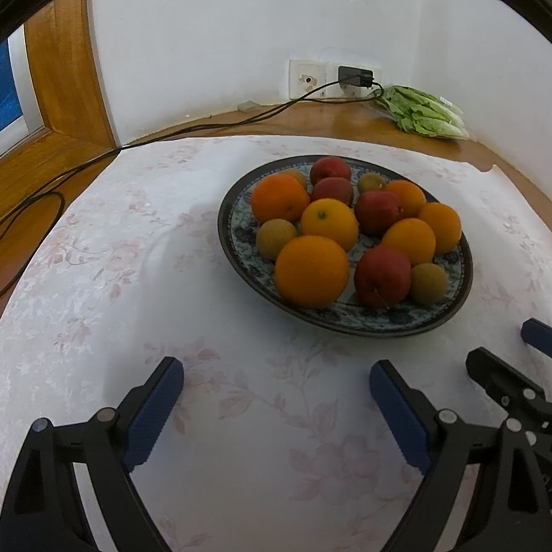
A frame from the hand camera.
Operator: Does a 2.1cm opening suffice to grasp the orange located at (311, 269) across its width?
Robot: no
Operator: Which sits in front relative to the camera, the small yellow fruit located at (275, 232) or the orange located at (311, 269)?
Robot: the orange
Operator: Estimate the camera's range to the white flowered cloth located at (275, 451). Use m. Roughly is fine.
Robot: 0.10m
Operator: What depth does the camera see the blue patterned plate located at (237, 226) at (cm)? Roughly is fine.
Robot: 16cm
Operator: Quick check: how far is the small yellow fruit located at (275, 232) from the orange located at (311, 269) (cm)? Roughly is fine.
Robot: 4cm
